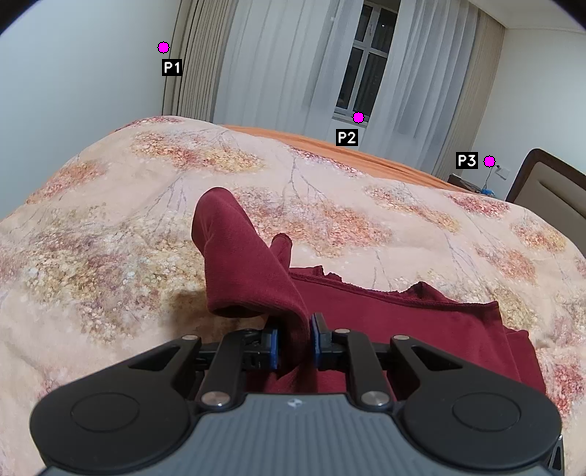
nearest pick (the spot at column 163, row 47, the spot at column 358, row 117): The spot at column 163, row 47
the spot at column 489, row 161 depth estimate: 2.1 meters
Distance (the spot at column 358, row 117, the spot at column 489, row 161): 1.5 meters
